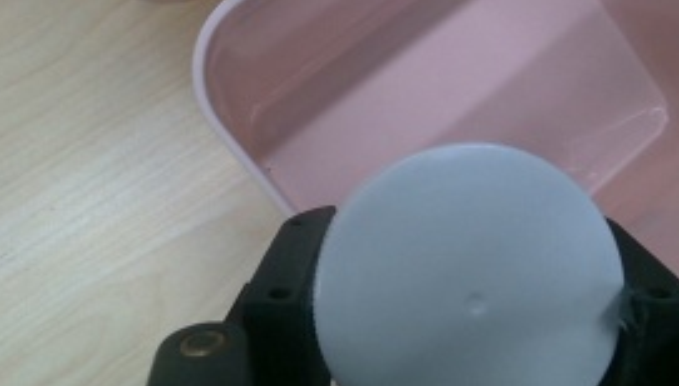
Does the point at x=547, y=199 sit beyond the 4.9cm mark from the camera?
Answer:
Yes
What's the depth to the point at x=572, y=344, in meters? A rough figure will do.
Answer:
I'd estimate 0.08m.
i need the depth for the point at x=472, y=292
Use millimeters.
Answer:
Estimated at 76mm.
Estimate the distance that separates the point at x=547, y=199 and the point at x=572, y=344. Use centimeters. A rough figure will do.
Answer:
approx 2cm
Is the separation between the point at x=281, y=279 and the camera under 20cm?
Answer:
Yes
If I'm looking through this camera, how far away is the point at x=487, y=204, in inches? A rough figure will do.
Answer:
It's about 3in away.
